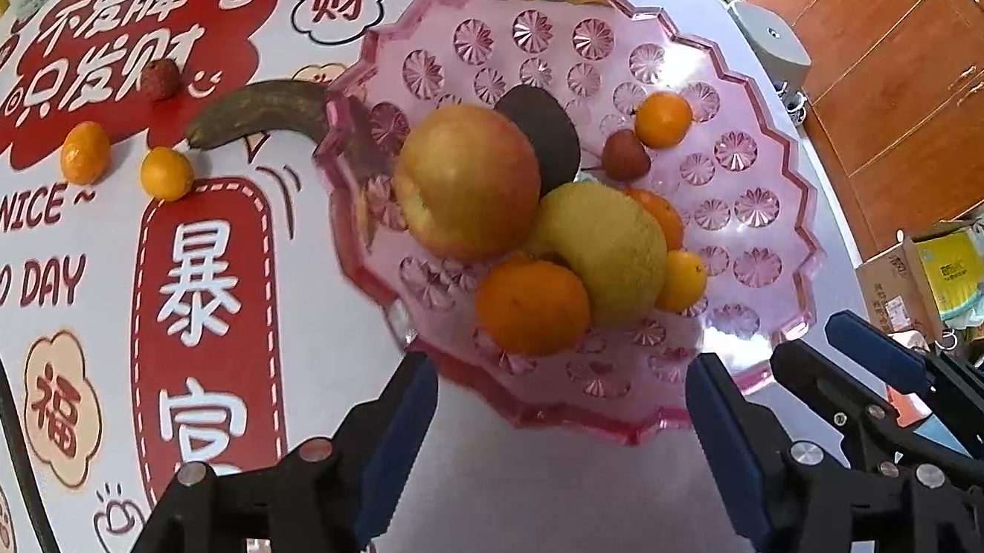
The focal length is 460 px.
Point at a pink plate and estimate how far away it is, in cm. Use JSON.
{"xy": [602, 54], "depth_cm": 29.4}
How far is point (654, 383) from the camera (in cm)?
19.0
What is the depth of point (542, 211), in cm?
20.1
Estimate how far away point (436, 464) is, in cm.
19.7
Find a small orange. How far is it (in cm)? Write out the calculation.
Location: (663, 117)
Opposite edges: (638, 108), (687, 132)
Span in pixels = sqrt((687 - 638)**2 + (132 - 108)**2) = 55 px
Actual span ~ 3.4 cm
Distance = focal length * actual span / span in pixels = 460 * 3.4 / 55 = 28.4 cm
